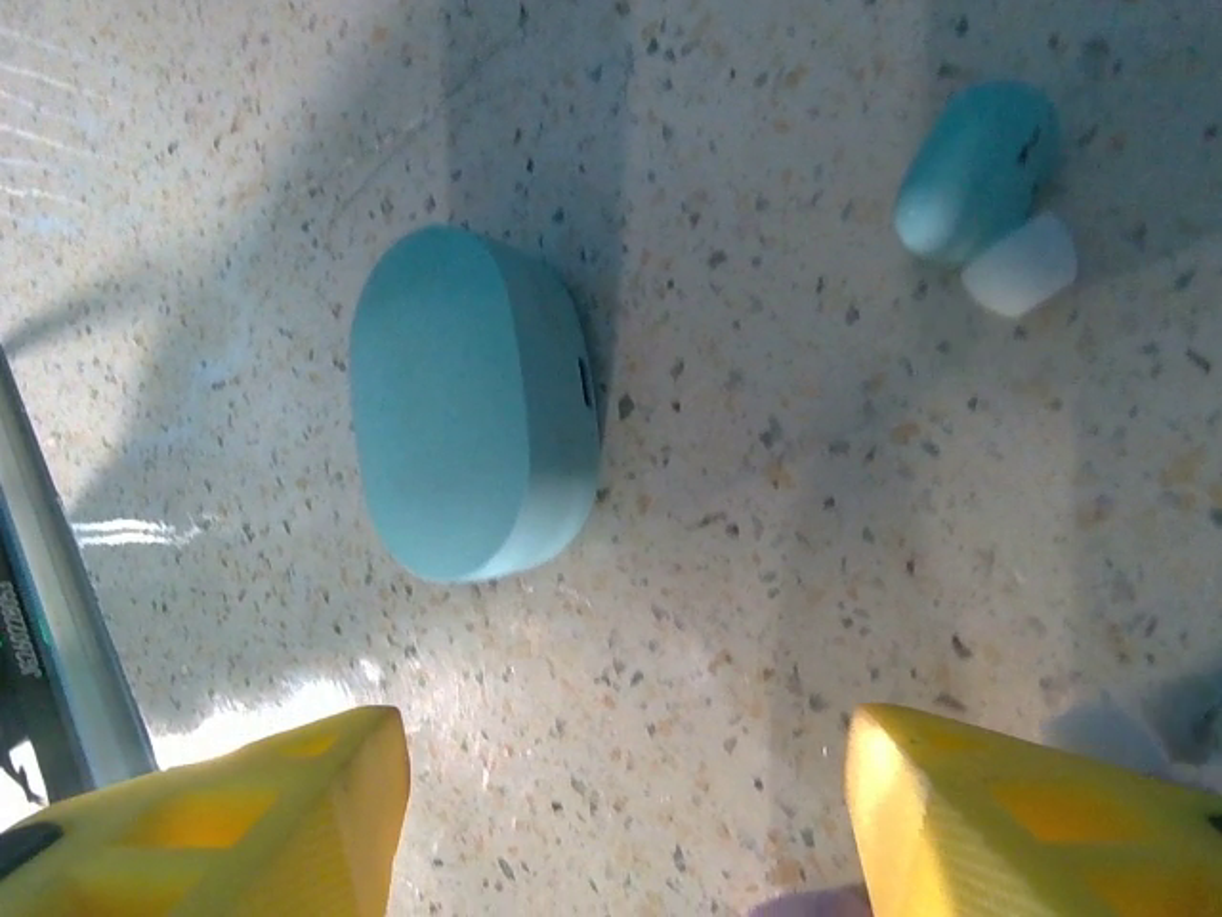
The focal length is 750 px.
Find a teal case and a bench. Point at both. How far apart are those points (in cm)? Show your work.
Teal case: pixel (476, 405), depth: about 11.5 cm
Bench: pixel (764, 480), depth: about 11.5 cm
Offset across the image: about 4.6 cm
Depth offset = 11.5 - 11.5 = 0.0 cm
Total distance = sqrt(offset across the image^2 + depth offset^2) = sqrt(4.6^2 + 0.0^2) = 4.6 cm
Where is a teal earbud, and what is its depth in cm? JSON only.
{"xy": [978, 182], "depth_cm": 8.5}
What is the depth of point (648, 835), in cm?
12.7
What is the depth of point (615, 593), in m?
0.131
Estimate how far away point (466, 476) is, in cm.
11.6
